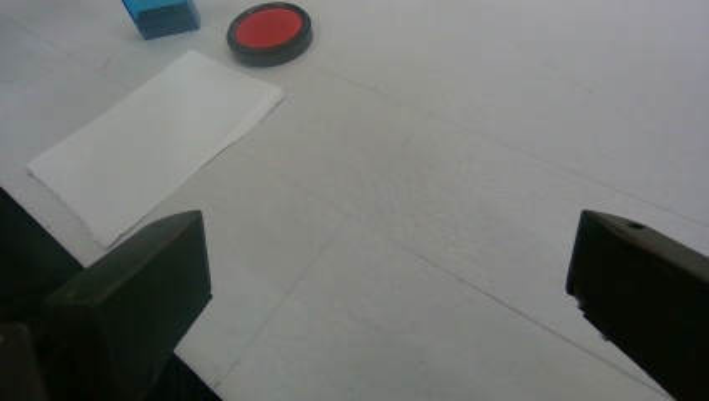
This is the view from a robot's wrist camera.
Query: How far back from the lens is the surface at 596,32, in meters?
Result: about 0.271 m
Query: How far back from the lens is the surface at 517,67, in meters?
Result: about 0.258 m
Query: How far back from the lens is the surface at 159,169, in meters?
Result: about 0.237 m
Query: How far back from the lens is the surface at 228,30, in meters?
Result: about 0.294 m
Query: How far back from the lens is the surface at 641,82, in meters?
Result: about 0.240 m
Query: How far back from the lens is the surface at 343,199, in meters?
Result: about 0.213 m
